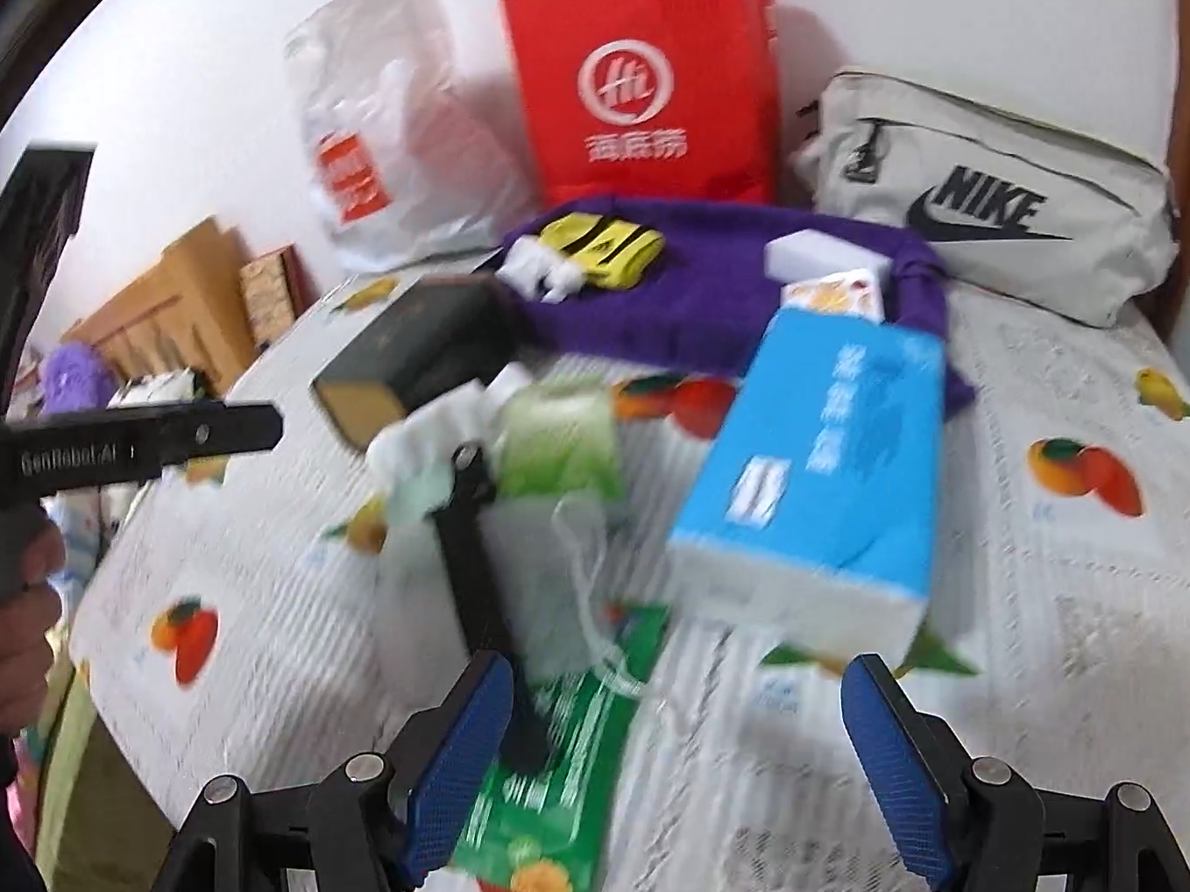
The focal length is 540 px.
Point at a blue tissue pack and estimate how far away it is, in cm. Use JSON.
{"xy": [808, 518], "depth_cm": 17.1}
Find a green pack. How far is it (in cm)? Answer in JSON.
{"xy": [535, 834], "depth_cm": 16.1}
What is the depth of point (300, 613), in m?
0.230
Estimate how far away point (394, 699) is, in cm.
19.9
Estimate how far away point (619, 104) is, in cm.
37.6
